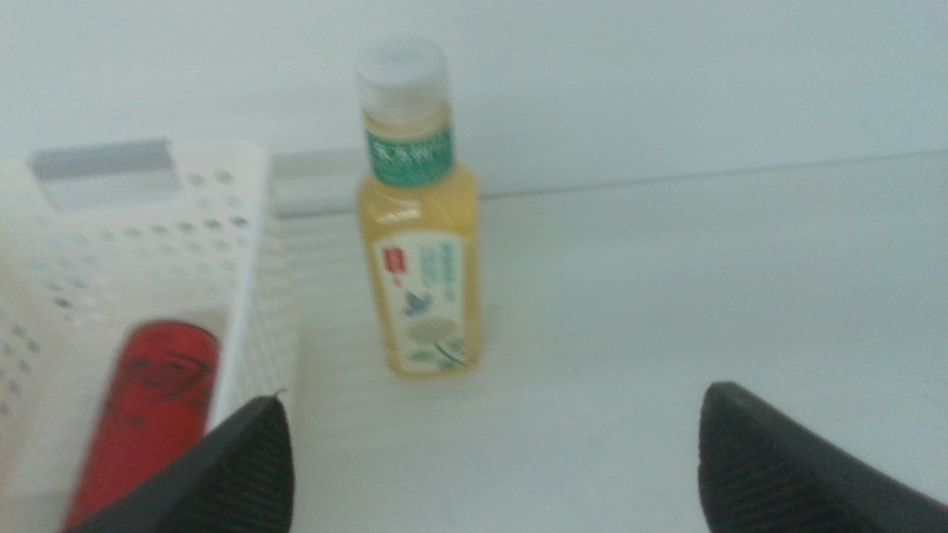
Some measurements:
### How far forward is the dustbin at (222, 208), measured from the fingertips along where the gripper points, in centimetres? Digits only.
26.2

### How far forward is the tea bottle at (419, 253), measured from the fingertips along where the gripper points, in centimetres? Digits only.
20.2

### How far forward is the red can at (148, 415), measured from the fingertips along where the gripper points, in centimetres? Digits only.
18.5

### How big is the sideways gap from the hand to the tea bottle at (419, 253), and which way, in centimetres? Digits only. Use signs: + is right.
-3.0

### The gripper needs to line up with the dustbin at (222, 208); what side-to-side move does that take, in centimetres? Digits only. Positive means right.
-14.3

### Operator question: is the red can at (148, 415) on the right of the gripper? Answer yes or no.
No.

